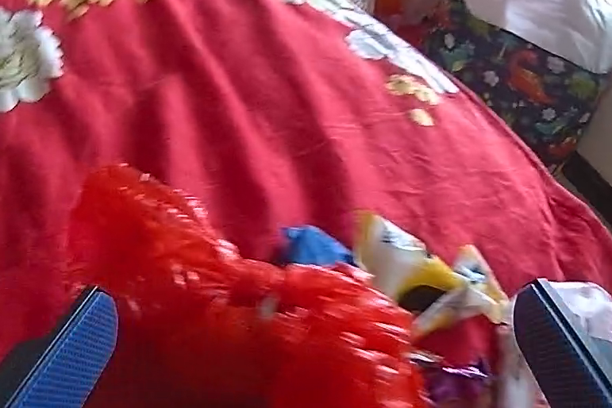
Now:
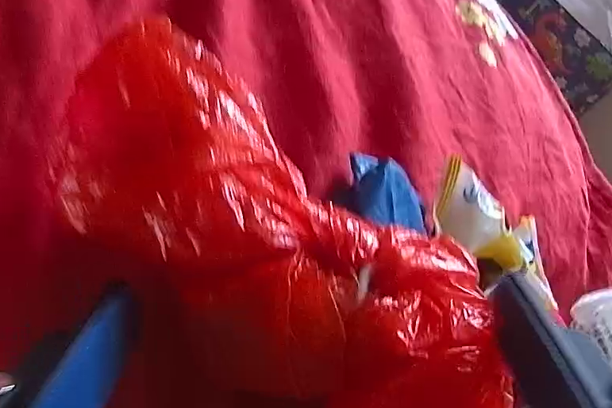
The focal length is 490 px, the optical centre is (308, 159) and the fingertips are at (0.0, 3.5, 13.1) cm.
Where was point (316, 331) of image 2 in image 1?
[229, 343]
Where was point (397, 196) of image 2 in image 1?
[317, 249]
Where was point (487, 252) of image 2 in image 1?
[419, 280]
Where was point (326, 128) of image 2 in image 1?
[264, 215]
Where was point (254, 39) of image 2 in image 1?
[199, 159]
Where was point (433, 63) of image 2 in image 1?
[365, 139]
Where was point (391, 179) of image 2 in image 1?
[312, 238]
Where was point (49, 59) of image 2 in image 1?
[51, 205]
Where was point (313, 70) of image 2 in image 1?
[249, 172]
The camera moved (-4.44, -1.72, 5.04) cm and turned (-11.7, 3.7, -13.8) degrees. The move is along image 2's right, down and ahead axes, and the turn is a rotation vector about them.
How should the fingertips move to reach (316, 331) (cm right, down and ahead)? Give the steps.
Same point in image 1: (229, 343)
Lens distortion: small
Without the rotation = (229, 343) rotated by (11.7, -3.7, 13.8) degrees = (172, 212)
Shift in x = 172 − 316 = -144 px
Pixels from centre = 172 − 308 = -136 px
Depth = (focal length × move right − pixels from centre × move ahead) / shift = (490 × (-4.44) − (-136) × 5.04) / (-144) = (-2175.6 − (-685.44)) / (-144) = -1490.16 / (-144) = 10.3 cm
Right of the camera ≈ 0.2 cm
Down from the camera ≈ 3.8 cm
Offset = (right, down, depth) − fingertips = (0.2, 3.8, 10.3) − (0.0, 3.5, 13.1) = (0.2, 0.3, -2.8) cm
Would the fingertips close on that exact spot? maybe
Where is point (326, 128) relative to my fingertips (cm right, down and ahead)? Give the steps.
Same point in image 1: (264, 215)
Lens distortion: small
Without the rotation = (264, 215) rotated by (11.7, -3.7, 13.8) degrees = (232, 99)
Shift in x = 232 − 326 = -94 px
Pixels from centre = 232 − 308 = -76 px
Depth = (focal length × move right − pixels from centre × move ahead) / shift = (490 × (-4.44) − (-76) × 5.04) / (-94) = (-2175.6 − (-383.04)) / (-94) = -1792.56 / (-94) = 19.1 cm
Right of the camera = (x − centre x) × depth / focal length = (326 − 308) × 19.1 / 490 = 0.7 cm
Down from the camera = (y − centre y) × depth / focal length = (128 − 159) × 19.1 / 490 = -1.2 cm
Offset = (right, down, depth) − fingertips = (0.7, -1.2, 19.1) − (0.0, 3.5, 13.1) = (0.7, -4.7, 6.0) cm
Would the fingertips close on that exact spot? no
